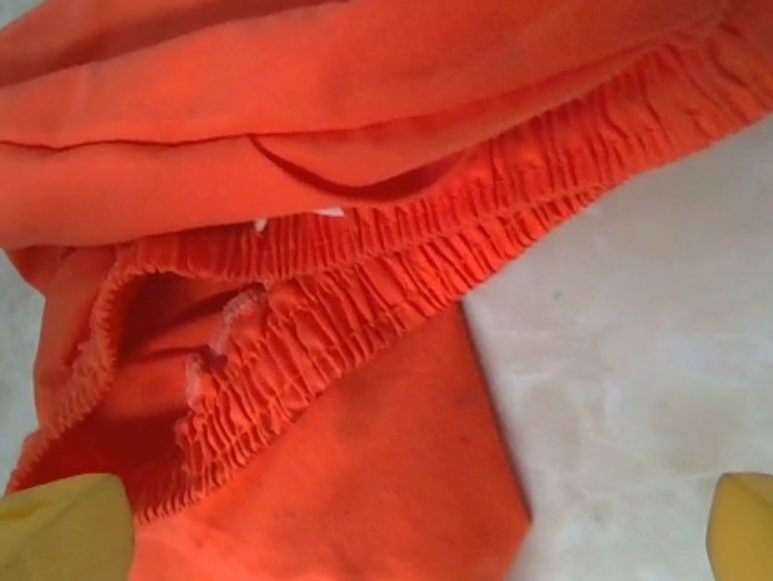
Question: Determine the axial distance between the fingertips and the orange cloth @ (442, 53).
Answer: 10.0cm

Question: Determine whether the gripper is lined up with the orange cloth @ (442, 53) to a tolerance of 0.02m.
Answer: No

